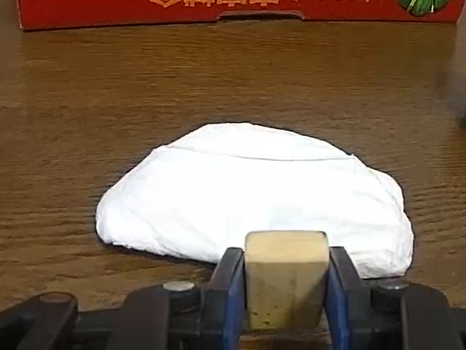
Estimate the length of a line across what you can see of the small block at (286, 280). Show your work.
Real size ≈ 2.5 cm
Edges: (286, 231), (286, 328)
Size in pixels = 328 − 231 = 97 px
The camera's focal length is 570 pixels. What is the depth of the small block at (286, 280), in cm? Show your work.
Depth = focal length × real size / size in pixels = 570 × 2.5 / 97 = 14.7 cm
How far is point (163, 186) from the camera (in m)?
0.199
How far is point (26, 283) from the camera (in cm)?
17.1
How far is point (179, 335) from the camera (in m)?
0.095
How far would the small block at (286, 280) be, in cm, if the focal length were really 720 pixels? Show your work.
Depth = focal length × real size / size in pixels = 720 × 2.5 / 97 = 18.6 cm
